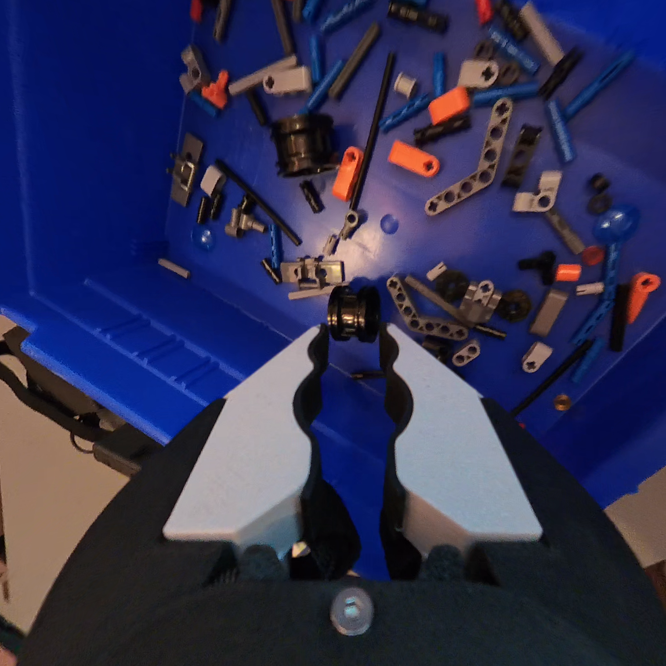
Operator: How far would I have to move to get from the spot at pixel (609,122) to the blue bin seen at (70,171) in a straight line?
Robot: about 9.2 inches
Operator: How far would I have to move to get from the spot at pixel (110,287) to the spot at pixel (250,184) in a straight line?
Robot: about 3.9 inches
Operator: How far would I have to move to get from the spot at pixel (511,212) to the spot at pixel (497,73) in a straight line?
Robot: about 2.1 inches
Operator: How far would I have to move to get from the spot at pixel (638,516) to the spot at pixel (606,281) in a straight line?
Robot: about 5.6 inches
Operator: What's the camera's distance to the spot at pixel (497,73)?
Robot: about 5.7 inches
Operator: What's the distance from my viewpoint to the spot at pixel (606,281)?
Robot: about 5.9 inches
